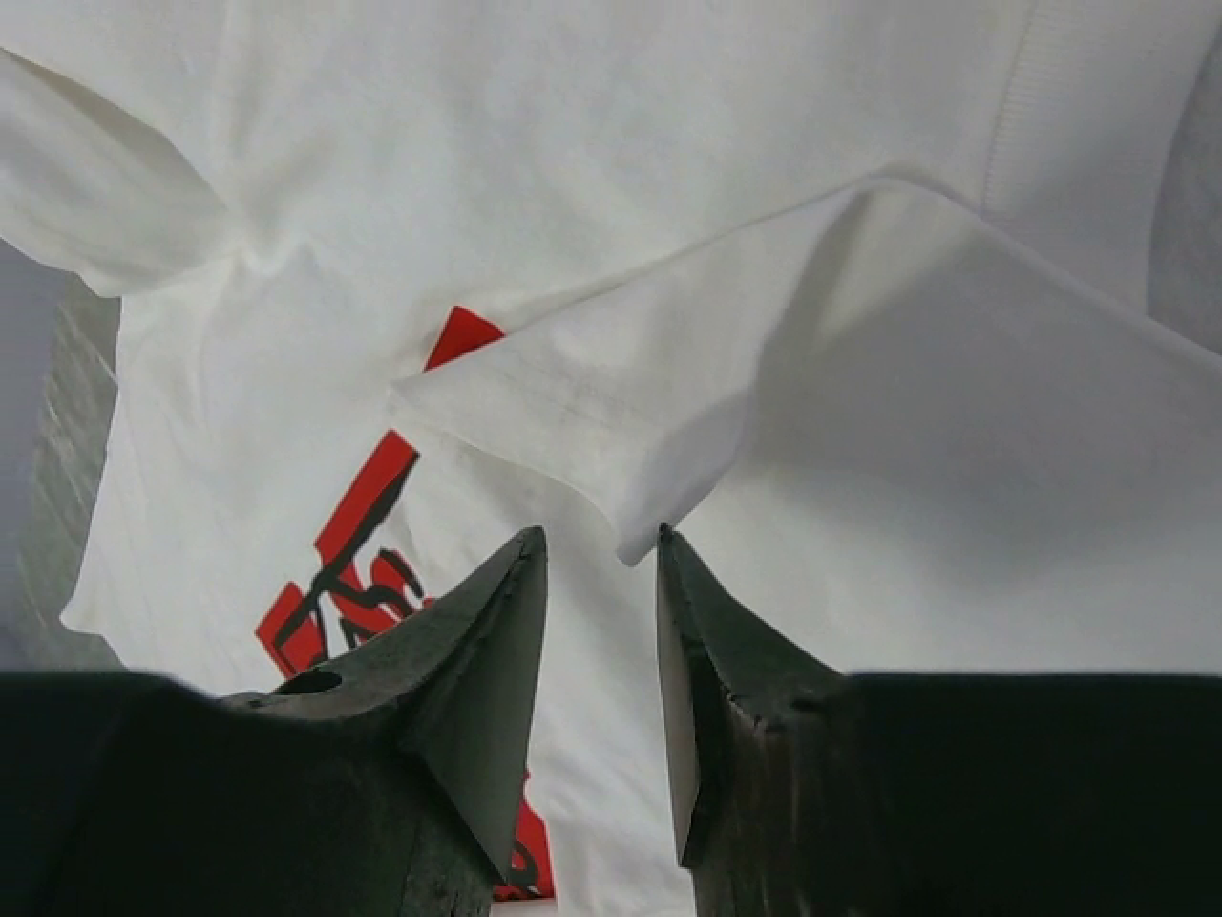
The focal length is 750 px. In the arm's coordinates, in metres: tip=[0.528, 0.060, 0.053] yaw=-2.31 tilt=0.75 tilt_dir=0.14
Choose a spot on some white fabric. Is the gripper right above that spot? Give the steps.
White fabric: at (930, 400)
Spot straight below the gripper: (688, 486)
Error right in the image ≈ 0.049 m
Error up in the image ≈ 0.031 m
Image right, in the arm's axes = (cos(yaw), sin(yaw)) = (cos(-2.31), sin(-2.31)) = (-0.674, -0.739)
Image up, in the arm's axes = (-sin(yaw), cos(yaw)) = (0.739, -0.674)
Move = error right × image right + error up × image up = 0.049 × (-0.674, -0.739) + 0.031 × (0.739, -0.674) = (-0.010, -0.057) m
Target = tip + move = (0.528, 0.060) + (-0.010, -0.057) = (0.518, 0.003) m
Distance to move = √((-0.010)² + (-0.057)²) = 0.058 m
Lined up (within 0.02 m)? 0.058 ≥ 0.02, so no
